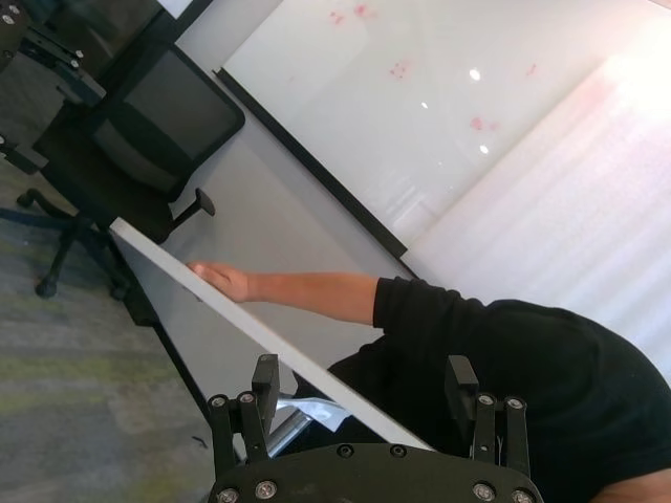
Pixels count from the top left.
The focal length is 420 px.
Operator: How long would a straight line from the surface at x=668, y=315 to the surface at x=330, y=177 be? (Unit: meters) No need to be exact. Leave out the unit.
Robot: 1.2
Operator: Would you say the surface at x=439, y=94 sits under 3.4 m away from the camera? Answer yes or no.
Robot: yes
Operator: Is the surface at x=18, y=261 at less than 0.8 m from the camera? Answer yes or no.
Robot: no
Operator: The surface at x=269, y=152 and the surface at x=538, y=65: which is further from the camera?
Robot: surface at x=269, y=152
